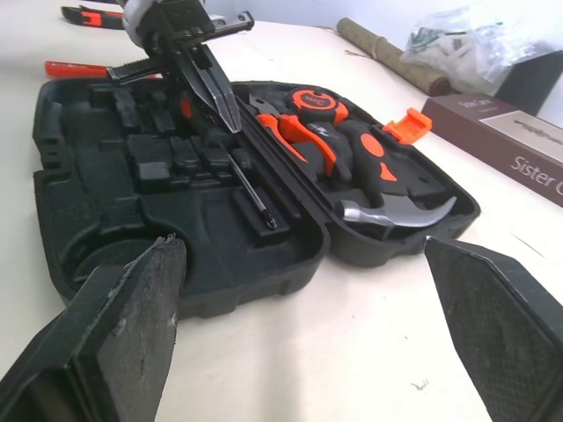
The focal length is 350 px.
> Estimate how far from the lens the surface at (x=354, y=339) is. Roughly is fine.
It's roughly 184 mm from the lens.
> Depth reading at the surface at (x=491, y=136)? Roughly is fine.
Estimated at 409 mm.
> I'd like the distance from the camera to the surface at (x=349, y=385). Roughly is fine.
That's 164 mm.
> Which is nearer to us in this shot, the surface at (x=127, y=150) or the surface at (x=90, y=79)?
The surface at (x=127, y=150) is nearer.
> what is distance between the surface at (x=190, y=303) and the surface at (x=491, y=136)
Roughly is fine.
Approximately 415 mm.
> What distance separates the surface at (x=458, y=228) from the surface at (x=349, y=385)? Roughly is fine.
approx 150 mm
